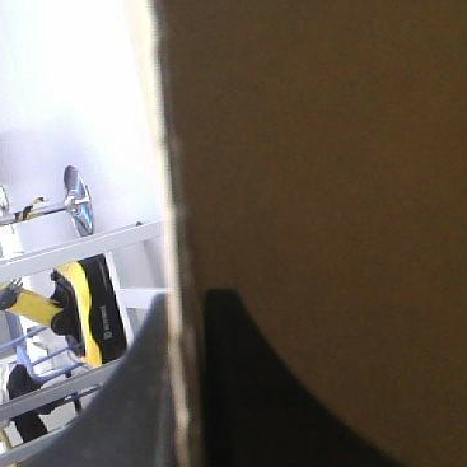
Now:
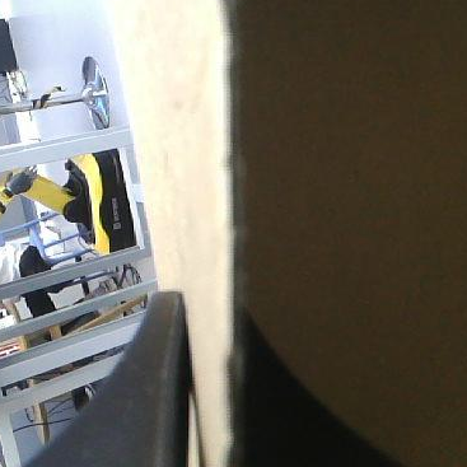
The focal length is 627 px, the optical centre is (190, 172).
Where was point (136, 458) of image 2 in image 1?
on the gripper
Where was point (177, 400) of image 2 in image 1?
on the gripper
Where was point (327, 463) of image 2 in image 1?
on the gripper
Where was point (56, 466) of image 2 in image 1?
on the gripper
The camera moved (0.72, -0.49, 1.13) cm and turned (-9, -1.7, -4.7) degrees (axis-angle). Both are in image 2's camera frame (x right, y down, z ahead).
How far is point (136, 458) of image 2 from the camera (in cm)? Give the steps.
In image 1: it moves with the camera, so can't triangulate
Depth by eye ~ 6.7 cm
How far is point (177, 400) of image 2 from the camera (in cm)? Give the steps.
In image 1: it moves with the camera, so can't triangulate
Depth by eye ~ 8.0 cm
